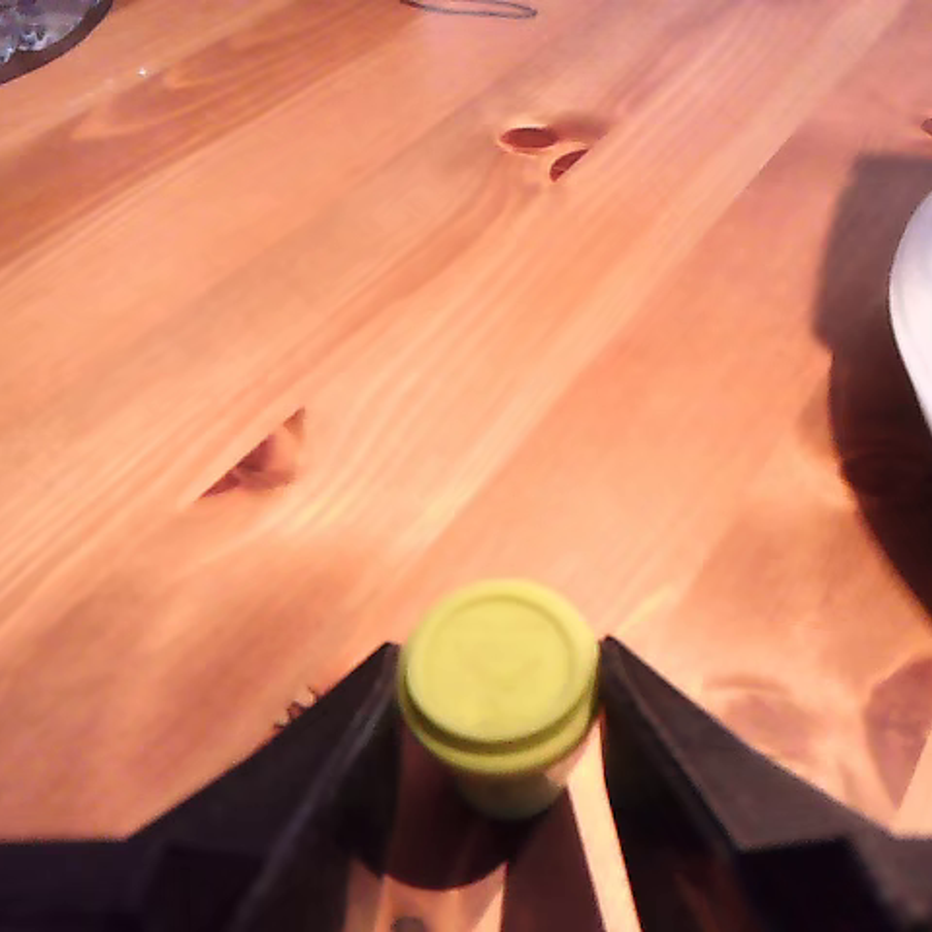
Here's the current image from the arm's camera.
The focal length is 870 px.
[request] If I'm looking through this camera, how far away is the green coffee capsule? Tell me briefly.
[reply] About 12.2 centimeters from the camera.
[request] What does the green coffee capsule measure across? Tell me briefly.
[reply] Probably around 2.9 centimeters.
